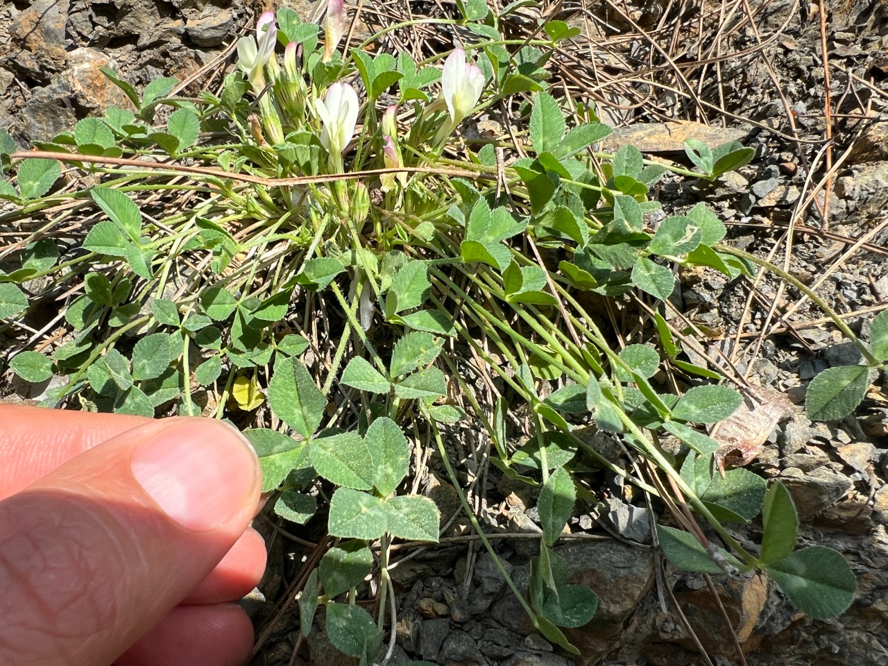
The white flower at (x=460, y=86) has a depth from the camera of 0.14m.
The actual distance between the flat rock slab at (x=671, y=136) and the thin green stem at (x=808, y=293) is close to 0.07m.
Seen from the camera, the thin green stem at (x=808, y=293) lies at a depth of 0.12m.
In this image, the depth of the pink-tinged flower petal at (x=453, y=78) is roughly 0.14m.
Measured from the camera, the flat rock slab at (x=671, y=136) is 0.18m away.
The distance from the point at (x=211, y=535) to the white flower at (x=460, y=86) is 0.10m.
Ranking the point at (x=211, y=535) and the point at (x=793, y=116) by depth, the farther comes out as the point at (x=793, y=116).
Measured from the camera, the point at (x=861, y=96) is 0.18m away.
